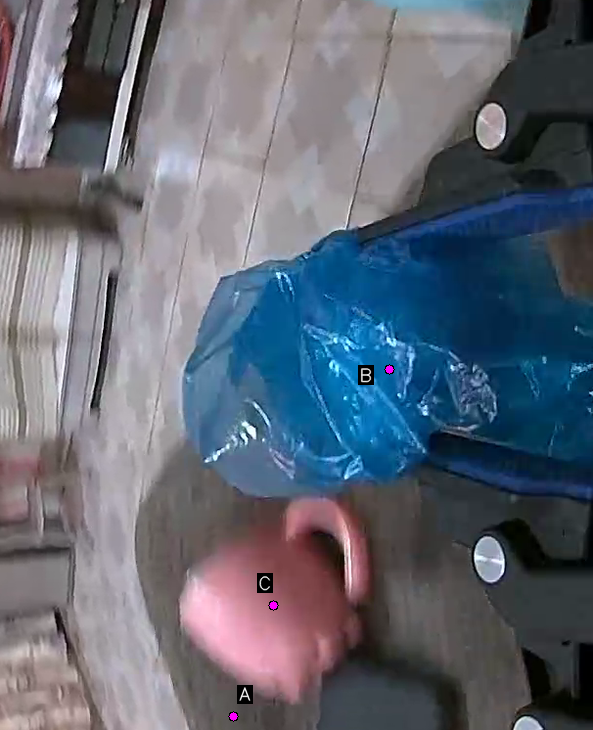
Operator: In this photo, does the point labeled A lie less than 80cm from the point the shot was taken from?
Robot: yes
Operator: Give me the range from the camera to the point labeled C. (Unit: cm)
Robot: 26.4cm
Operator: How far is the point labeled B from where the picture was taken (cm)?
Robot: 9.4cm
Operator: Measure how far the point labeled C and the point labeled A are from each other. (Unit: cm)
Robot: 16.3cm
